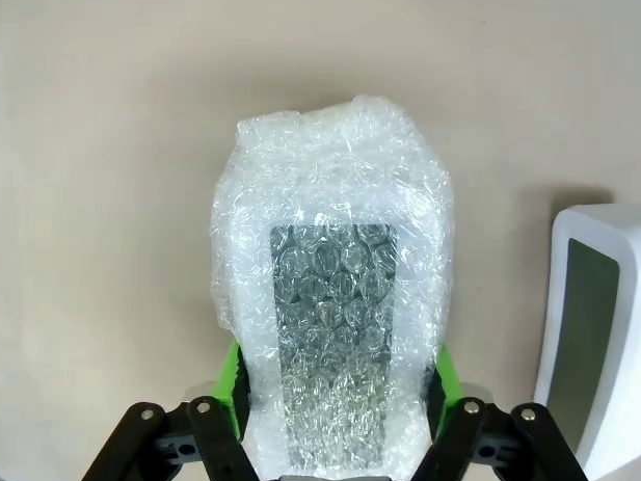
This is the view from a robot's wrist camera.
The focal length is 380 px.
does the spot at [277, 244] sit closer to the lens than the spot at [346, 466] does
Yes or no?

Yes.

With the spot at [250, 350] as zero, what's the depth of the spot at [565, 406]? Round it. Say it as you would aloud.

Three centimetres.

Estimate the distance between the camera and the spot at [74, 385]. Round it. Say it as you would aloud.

Twenty-one centimetres.

